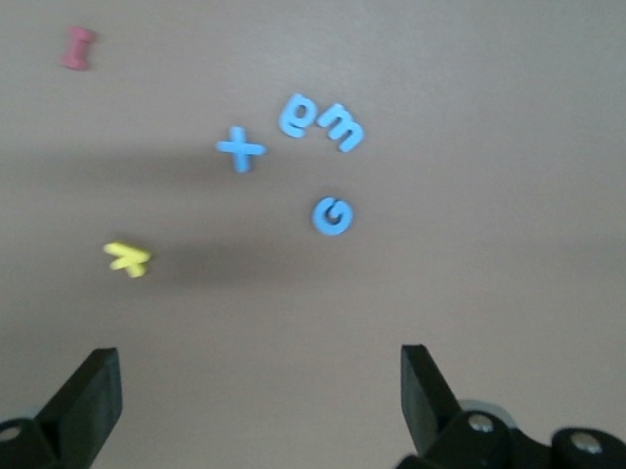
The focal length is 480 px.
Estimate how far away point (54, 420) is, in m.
0.113
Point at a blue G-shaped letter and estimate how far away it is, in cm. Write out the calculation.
Location: (332, 215)
Edges: (311, 216), (352, 216)
Size in the image = 352 - 311 = 41 px
Real size ~ 3.5 cm
Distance = focal length * real size / size in the image = 480 * 3.5 / 41 = 41.0 cm
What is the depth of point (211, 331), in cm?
42.3
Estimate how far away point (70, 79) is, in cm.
38.5
